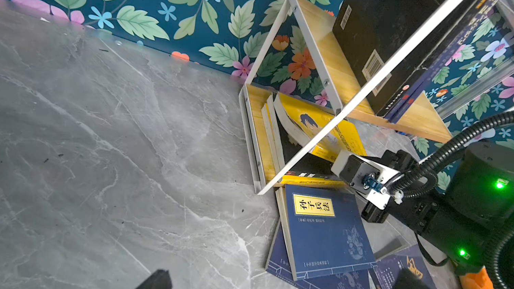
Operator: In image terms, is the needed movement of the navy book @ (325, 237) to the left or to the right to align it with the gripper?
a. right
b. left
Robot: b.
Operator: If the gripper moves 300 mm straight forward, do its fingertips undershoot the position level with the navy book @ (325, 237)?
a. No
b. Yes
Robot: a.
